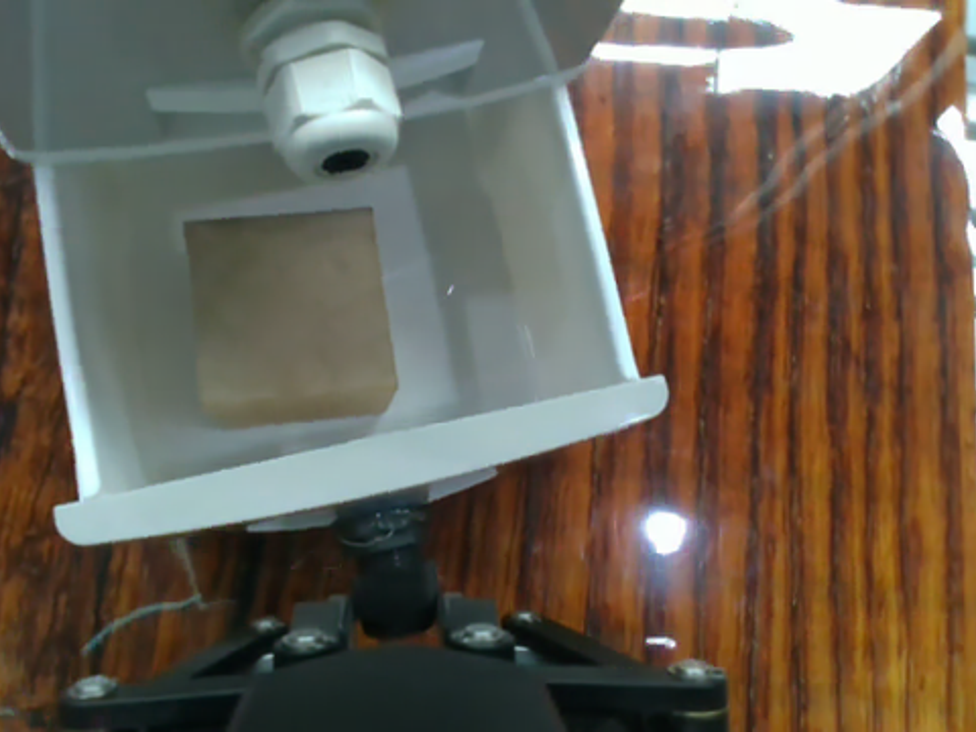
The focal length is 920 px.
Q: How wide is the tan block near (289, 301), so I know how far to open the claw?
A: approx. 5.6 centimetres
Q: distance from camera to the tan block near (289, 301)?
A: approx. 27.3 centimetres
